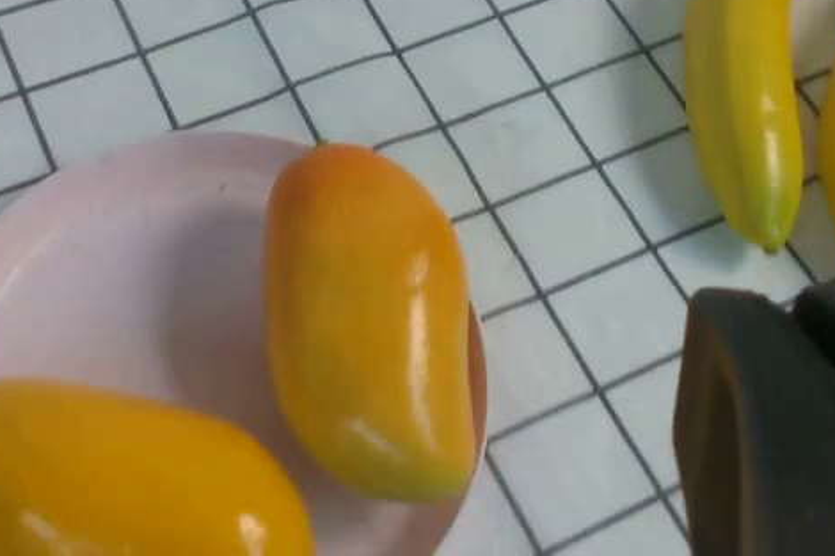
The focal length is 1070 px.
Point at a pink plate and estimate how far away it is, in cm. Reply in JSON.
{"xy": [114, 279], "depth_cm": 37.9}
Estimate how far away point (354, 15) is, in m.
0.444
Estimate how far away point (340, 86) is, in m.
0.426
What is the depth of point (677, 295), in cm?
38.9
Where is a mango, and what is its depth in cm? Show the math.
Location: (366, 281)
Endpoints: (359, 146), (375, 496)
Apparent size = √((375 − 359)² + (496 − 146)²) = 350 px
True size ≈ 10.9 cm
Distance from the camera = focal length × true size / apparent size = 1070 × 10.9 / 350 = 33.3 cm
